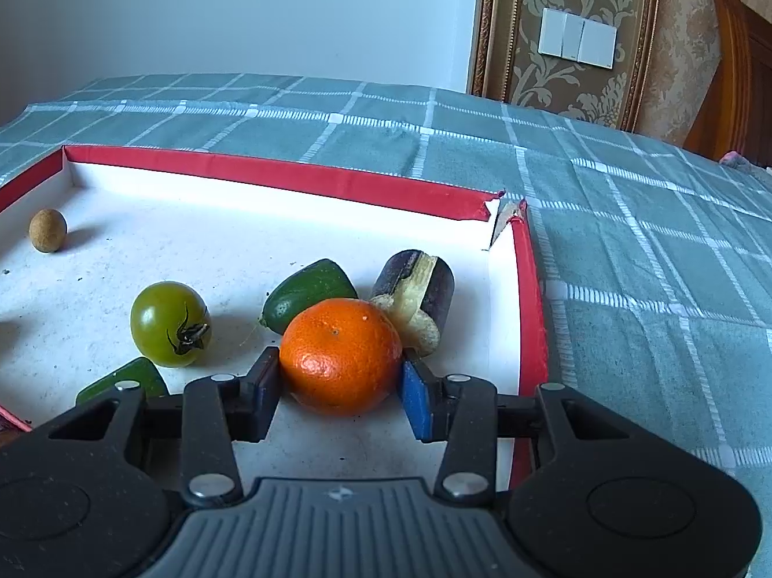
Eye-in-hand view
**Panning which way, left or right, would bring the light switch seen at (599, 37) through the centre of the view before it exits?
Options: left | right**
right

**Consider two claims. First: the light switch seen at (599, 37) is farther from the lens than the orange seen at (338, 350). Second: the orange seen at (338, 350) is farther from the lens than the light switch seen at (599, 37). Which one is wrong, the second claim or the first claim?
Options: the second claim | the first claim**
the second claim

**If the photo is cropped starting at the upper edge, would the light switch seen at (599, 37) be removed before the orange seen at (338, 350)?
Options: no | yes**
yes

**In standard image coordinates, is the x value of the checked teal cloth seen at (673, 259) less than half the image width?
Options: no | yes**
no

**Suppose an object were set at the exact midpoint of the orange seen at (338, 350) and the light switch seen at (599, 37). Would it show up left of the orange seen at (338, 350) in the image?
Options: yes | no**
no

